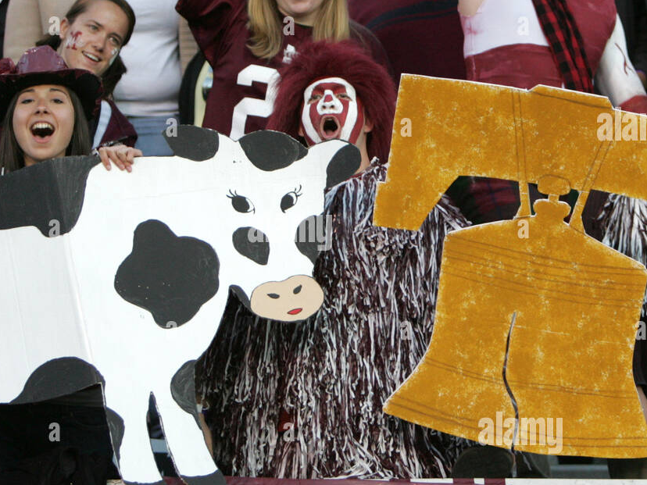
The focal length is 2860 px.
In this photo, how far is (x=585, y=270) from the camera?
26.2ft

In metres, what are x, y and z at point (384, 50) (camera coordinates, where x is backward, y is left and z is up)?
(-10.47, -0.22, 0.70)

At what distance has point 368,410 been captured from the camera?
26.2 ft

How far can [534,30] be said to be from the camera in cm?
933

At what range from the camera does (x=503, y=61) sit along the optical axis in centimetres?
926

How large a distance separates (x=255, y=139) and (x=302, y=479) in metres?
0.94

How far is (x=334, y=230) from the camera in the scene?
27.0 ft

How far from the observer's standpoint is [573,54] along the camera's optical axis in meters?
9.35

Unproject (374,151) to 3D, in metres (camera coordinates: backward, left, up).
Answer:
(-8.88, -0.16, 0.28)

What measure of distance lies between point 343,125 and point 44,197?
1.25m

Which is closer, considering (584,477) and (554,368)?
(554,368)

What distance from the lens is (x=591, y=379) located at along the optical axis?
7932 mm

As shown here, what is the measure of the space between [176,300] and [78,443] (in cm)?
58

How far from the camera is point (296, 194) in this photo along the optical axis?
25.6 ft

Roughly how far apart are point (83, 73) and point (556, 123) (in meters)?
1.53

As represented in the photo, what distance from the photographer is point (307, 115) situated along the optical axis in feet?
28.5

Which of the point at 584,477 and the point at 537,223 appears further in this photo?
the point at 584,477

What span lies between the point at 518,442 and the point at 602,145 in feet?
2.95

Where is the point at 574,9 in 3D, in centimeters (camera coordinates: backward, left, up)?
(-961, -84, 78)

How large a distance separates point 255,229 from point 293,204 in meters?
0.13
